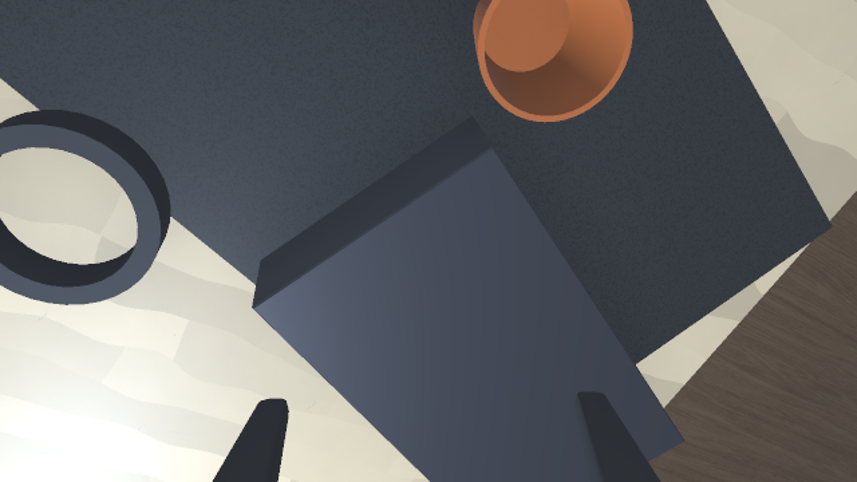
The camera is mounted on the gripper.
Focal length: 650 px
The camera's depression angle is 61°.
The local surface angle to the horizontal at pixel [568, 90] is 81°.
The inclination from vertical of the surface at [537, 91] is 9°.
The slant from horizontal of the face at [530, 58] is 0°.
